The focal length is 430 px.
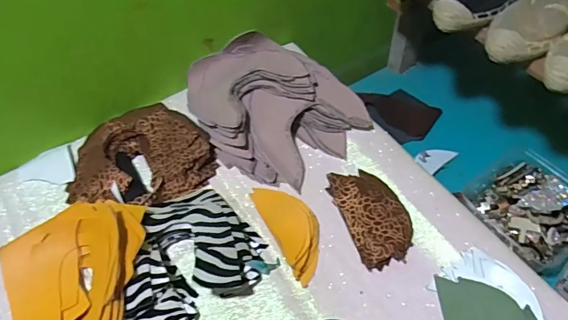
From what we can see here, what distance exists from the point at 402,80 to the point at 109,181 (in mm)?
618

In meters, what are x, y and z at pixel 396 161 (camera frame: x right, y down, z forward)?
(0.158, 0.002, 0.602)

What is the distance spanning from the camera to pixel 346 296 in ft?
1.669

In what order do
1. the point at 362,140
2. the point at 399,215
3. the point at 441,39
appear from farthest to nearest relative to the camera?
the point at 441,39 → the point at 362,140 → the point at 399,215

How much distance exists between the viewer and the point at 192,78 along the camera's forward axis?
0.697 m

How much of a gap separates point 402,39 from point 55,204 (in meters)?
0.684

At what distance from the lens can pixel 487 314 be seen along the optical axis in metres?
0.467

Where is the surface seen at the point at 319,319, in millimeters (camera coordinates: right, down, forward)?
(42, 184, 493)

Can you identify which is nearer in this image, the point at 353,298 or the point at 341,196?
the point at 353,298

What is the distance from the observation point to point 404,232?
53.5 centimetres

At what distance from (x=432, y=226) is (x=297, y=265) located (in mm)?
180

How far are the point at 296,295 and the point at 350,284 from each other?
67mm

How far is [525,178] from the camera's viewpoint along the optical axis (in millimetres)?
671

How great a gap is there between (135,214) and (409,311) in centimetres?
35.4

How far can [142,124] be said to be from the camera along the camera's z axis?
2.098 ft

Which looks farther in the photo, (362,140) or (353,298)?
(362,140)

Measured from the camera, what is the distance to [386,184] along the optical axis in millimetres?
584

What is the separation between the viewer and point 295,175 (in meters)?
0.596

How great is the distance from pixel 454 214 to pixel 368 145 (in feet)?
0.500

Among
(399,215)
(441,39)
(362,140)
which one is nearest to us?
(399,215)

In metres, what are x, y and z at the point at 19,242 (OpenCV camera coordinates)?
(-0.324, 0.102, 0.523)

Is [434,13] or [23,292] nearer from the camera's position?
[23,292]

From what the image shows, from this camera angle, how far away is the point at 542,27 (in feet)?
1.735
